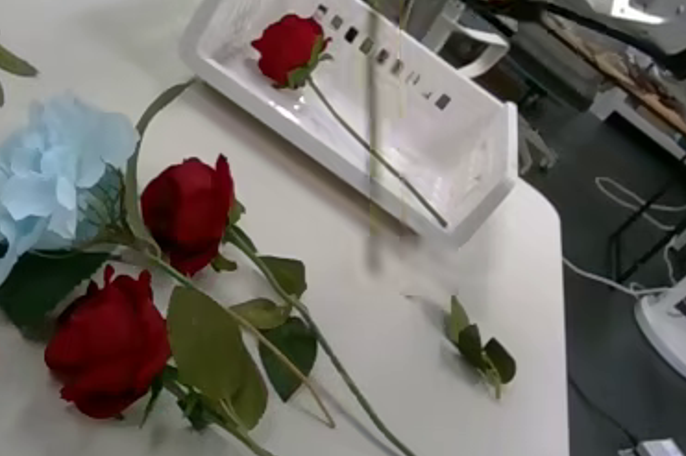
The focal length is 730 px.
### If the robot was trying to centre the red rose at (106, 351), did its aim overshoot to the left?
No

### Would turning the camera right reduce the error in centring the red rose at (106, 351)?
No

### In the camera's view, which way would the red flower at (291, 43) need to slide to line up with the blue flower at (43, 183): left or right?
Left

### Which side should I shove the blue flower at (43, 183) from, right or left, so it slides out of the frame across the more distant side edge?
Left

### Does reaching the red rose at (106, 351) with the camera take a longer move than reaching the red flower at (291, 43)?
No

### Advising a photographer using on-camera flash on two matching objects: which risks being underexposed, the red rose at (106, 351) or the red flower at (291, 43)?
The red flower

